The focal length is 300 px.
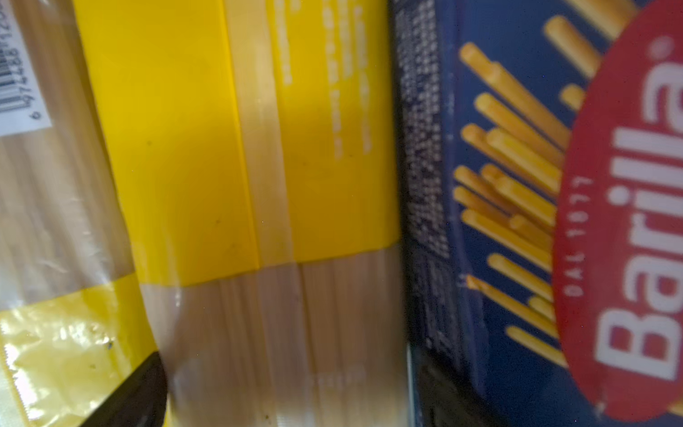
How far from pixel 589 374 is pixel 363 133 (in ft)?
0.241

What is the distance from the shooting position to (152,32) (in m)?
0.062

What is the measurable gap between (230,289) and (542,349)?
78mm

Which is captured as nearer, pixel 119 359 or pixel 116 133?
pixel 116 133

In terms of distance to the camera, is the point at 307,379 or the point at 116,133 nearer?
the point at 116,133

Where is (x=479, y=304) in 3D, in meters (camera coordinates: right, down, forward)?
(0.032, 0.020, 0.083)

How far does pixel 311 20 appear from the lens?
69 mm

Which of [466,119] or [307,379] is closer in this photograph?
[466,119]

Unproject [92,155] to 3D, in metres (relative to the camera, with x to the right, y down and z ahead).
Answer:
(-0.073, -0.016, 0.077)

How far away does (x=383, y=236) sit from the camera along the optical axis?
92 millimetres

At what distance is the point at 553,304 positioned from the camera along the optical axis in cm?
7.9

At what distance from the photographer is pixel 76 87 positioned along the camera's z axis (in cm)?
7.1

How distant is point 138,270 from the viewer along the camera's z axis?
0.262ft

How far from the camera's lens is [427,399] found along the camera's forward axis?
100 millimetres

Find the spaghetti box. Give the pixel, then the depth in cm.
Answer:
[504,159], 7.1 cm

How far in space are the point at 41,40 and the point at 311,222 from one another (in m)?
0.085

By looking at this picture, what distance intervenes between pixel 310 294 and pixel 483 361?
0.153 feet

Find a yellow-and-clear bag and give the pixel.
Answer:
[247,112]

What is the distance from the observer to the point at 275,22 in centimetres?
6.7
